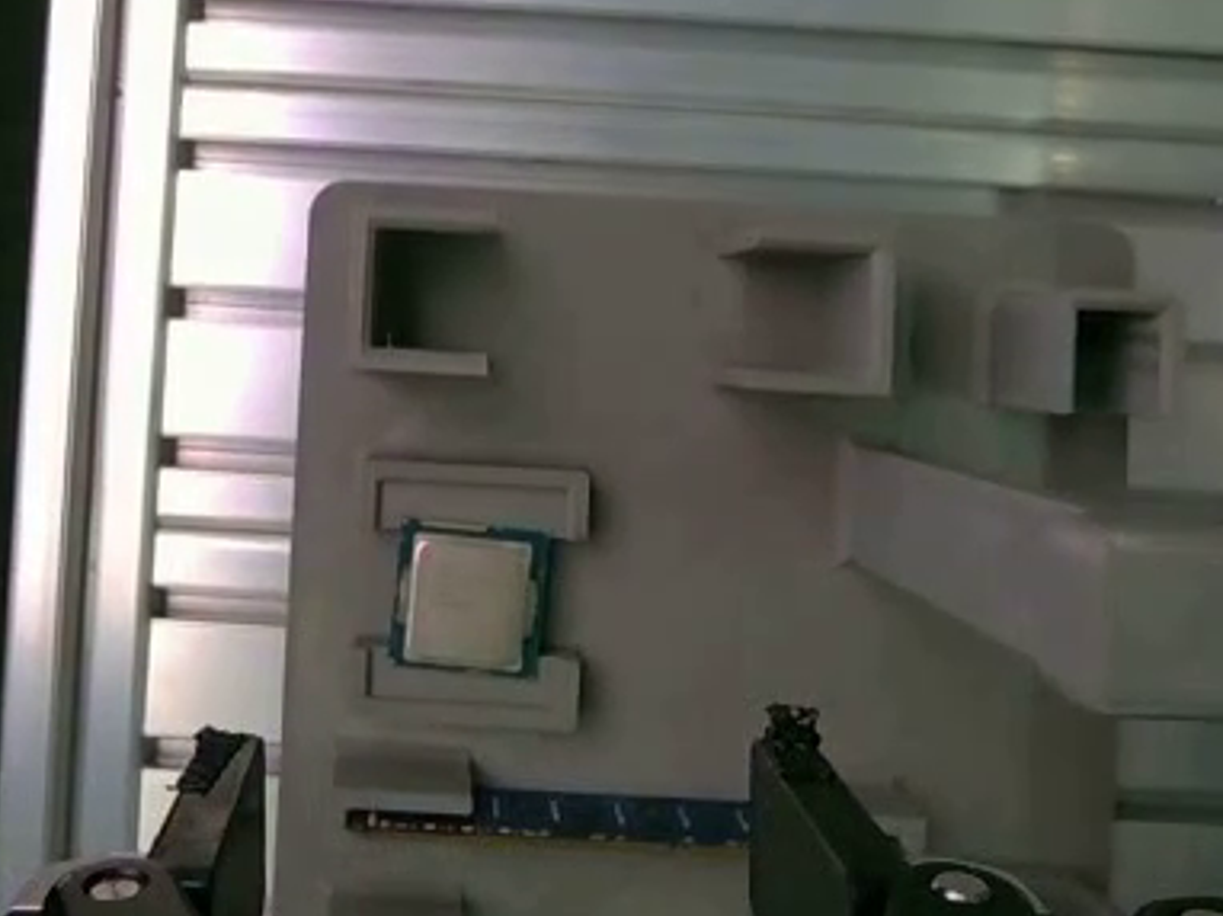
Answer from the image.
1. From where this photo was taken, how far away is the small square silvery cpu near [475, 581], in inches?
12.5
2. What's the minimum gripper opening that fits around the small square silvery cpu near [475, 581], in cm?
3.6
